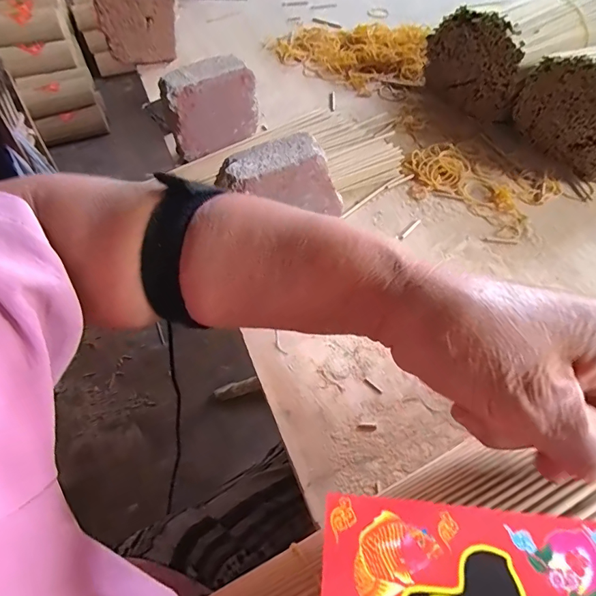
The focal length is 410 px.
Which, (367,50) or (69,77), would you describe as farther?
(69,77)

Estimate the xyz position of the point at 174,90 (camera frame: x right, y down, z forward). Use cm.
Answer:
(-13.7, -23.1, 45.9)

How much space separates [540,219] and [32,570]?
20.39 inches

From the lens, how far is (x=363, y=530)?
15.5 cm

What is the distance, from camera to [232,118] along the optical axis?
1.691ft

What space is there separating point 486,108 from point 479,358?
547 millimetres

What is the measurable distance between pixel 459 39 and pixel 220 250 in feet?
1.870

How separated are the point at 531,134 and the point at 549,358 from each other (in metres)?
0.510

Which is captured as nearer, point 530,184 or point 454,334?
point 454,334

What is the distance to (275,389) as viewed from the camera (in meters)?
0.337

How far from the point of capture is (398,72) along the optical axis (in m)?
0.674

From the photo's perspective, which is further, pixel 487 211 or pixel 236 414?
pixel 236 414

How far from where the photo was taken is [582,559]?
0.155 meters

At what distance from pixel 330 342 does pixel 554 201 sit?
32.7 centimetres

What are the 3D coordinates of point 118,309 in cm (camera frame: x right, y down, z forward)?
(-9.8, 0.6, 22.6)

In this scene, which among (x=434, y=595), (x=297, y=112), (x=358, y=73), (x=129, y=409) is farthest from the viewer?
(x=129, y=409)

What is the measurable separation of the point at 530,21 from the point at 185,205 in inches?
22.41

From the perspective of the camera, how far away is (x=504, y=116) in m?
0.564

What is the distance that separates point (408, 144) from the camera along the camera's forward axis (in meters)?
0.555

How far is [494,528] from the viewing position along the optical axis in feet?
0.522

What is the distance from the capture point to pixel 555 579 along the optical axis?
0.497ft

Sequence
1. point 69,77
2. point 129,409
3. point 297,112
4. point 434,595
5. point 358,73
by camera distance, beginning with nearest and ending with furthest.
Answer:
point 434,595 → point 297,112 → point 358,73 → point 129,409 → point 69,77

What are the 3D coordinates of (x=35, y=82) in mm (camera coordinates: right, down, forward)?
(-1100, -900, 1730)
